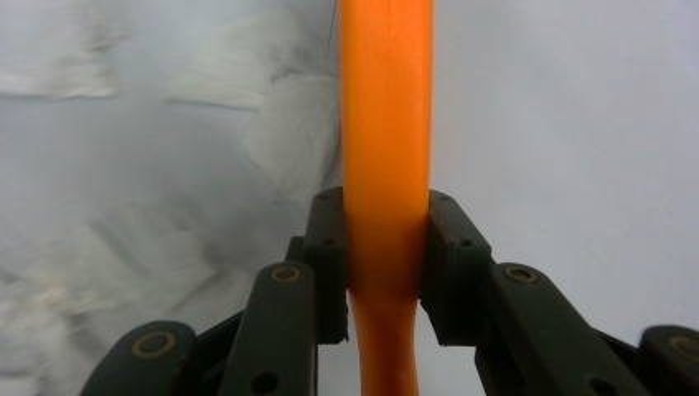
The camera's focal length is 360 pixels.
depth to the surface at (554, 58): 6.1 inches
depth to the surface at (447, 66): 6.0 inches
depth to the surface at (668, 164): 6.6 inches
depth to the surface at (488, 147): 6.2 inches
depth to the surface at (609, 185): 6.5 inches
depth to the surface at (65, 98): 5.5 inches
